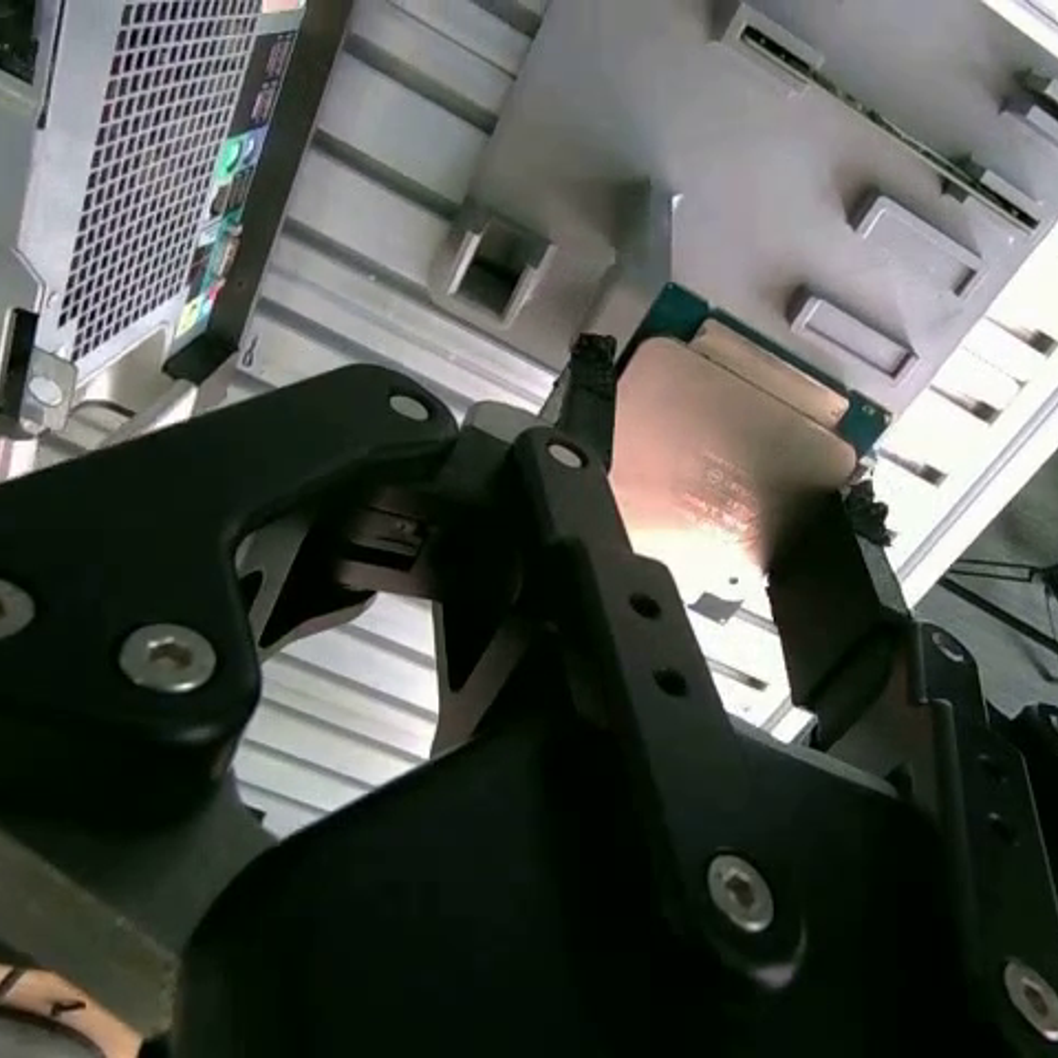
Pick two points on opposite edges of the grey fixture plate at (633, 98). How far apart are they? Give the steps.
Actual span ≈ 22.5 cm
Edge pixels: (488, 150), (1055, 220)
Span in pixels = √((1055 - 488)² + (220 - 150)²) = 571 px
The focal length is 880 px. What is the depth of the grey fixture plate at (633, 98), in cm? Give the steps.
Distance from the camera = focal length × actual span / span in pixels = 880 × 22.5 / 571 = 34.7 cm
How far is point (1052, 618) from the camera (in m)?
1.410
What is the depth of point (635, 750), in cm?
6.9
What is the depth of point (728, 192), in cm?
35.7
